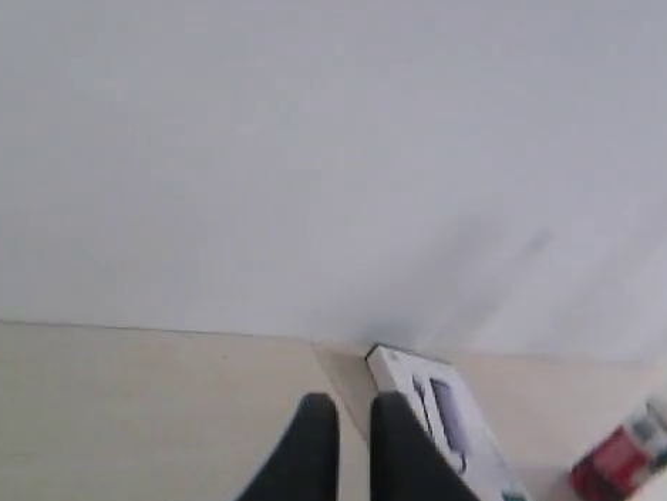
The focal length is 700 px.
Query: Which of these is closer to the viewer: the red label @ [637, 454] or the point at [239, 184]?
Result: The point at [239, 184].
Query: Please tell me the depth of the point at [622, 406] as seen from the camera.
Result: 96.7 centimetres.
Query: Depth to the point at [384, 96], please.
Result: 53.1 centimetres.
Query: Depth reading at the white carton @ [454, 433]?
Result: 65.7 centimetres.
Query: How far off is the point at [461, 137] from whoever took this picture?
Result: 59.8 centimetres.
